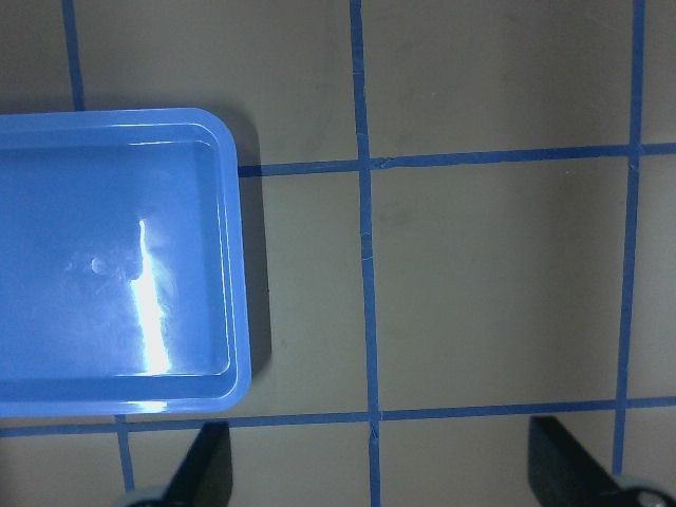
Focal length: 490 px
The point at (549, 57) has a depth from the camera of 418 mm.
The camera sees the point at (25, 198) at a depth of 439 mm.
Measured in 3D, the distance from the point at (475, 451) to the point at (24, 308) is 453 mm.
